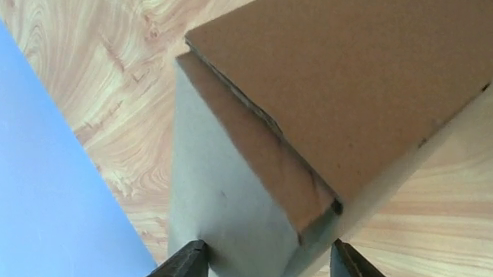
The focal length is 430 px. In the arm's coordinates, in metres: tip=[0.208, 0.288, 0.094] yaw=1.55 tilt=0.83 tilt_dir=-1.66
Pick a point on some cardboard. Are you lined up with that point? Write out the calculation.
Cardboard: at (349, 77)
Spot straight below the gripper: (395, 149)
Error right in the picture ~ 0.015 m, ignoring height (the point only appears left of the landing spot because of the viewpoint)
Error up in the picture ~ 0.066 m
Picture right, in the arm's axes = (cos(yaw), sin(yaw)) = (cos(1.55), sin(1.55)) = (0.021, 1.000)
Picture up, in the arm's axes = (-sin(yaw), cos(yaw)) = (-1.000, 0.021)
Move = error right * picture right + error up * picture up = 0.015 * (0.021, 1.000) + 0.066 * (-1.000, 0.021) = (-0.066, 0.016) m
New position = tip + move = (0.208, 0.288) + (-0.066, 0.016) = (0.142, 0.304) m
Length of the move = sqrt((-0.066)**2 + 0.016**2) = 0.068 m
Lined up (within 0.02 m)? 0.068 >= 0.02, so no
